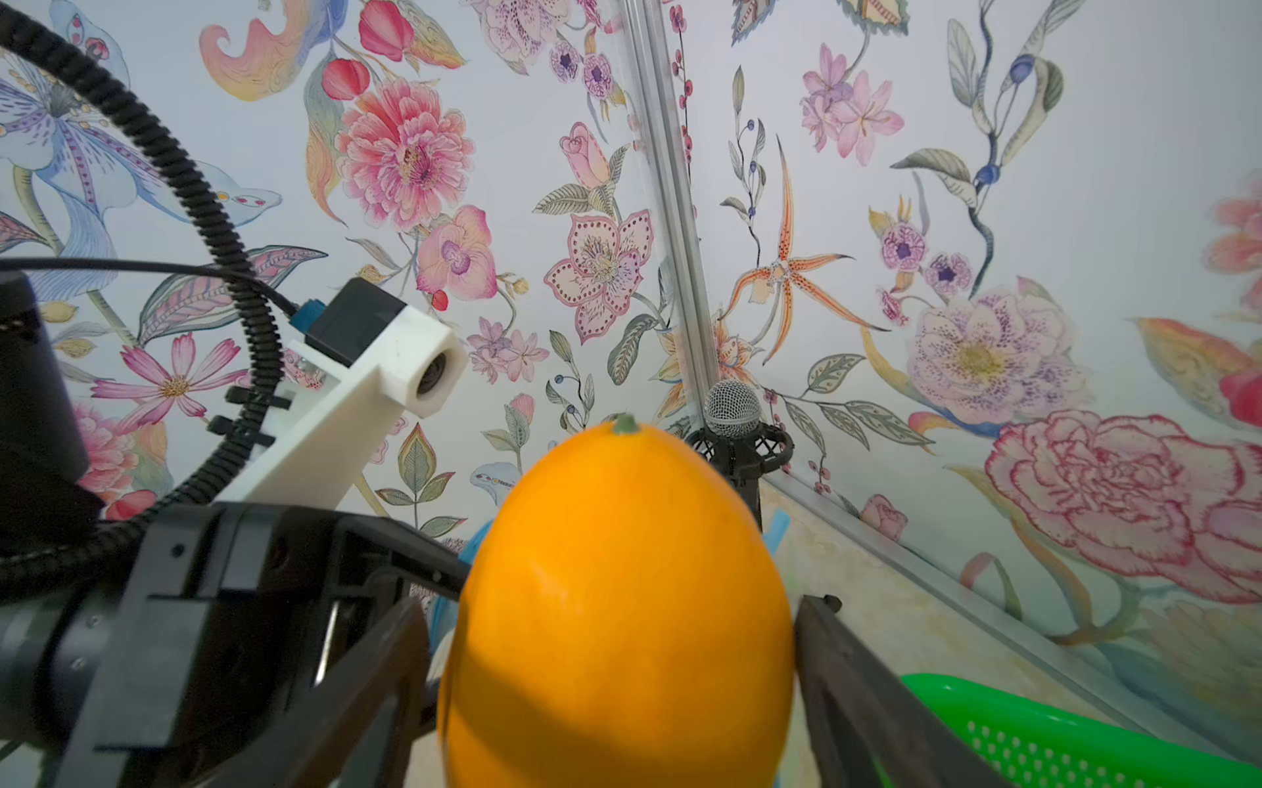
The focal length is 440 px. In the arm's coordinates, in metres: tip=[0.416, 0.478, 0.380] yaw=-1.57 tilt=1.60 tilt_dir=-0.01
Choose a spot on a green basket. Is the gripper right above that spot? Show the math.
Green basket: at (1049, 748)
Going straight down, the gripper lands at: (619, 629)
Gap right in the picture ~ 0.197 m
Gap up in the picture ~ 0.086 m, ignoring height (the point only appears below the landing spot because of the viewpoint)
Picture right, in the arm's axes = (cos(yaw), sin(yaw)) = (cos(-1.57), sin(-1.57)) = (0.001, -1.000)
Picture up, in the arm's axes = (-sin(yaw), cos(yaw)) = (1.000, 0.001)
Move = gap right * picture right + gap up * picture up = 0.197 * (0.001, -1.000) + 0.086 * (1.000, 0.001) = (0.086, -0.197) m
Target = tip + move = (0.416, 0.478) + (0.086, -0.197) = (0.502, 0.281) m
Length of the move = sqrt(0.086**2 + (-0.197)**2) = 0.215 m
Lined up (within 0.02 m)? 0.215 >= 0.02, so no
